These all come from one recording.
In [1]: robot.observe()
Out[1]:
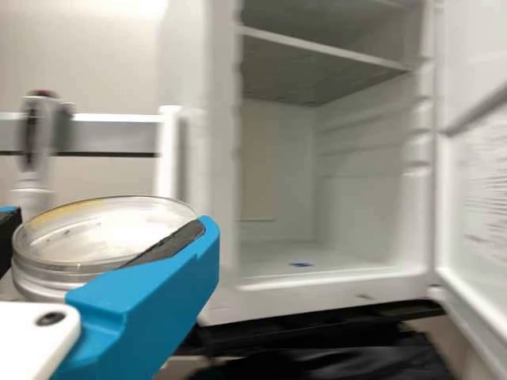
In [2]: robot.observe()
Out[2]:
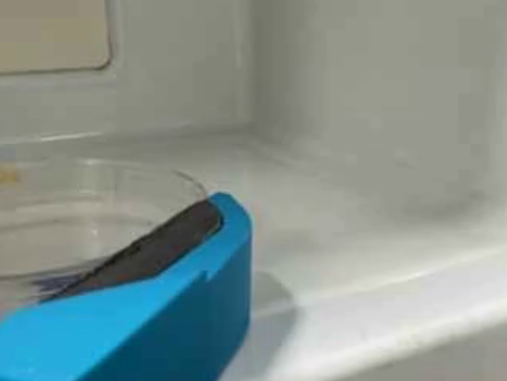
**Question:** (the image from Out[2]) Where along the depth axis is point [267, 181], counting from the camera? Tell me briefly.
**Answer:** It's 30.4 cm away.

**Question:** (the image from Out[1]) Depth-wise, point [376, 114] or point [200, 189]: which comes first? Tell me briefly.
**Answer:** Point [200, 189] is nearer.

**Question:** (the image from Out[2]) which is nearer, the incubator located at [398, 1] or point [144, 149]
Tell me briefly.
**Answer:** The incubator located at [398, 1] is the nearer one.

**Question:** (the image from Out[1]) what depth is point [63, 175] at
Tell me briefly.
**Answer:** Roughly 76.8 cm from the viewpoint.

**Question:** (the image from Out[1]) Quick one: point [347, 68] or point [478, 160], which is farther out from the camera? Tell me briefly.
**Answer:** Point [347, 68] is further away.

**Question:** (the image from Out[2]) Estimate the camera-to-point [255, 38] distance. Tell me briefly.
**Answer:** Looks like 41.2 cm.

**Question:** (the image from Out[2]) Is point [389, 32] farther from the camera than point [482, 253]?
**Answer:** yes

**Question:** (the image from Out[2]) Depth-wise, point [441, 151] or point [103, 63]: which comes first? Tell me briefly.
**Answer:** Point [441, 151] is nearer the lens.

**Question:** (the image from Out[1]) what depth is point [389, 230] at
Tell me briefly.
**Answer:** 52.5 cm from the camera.

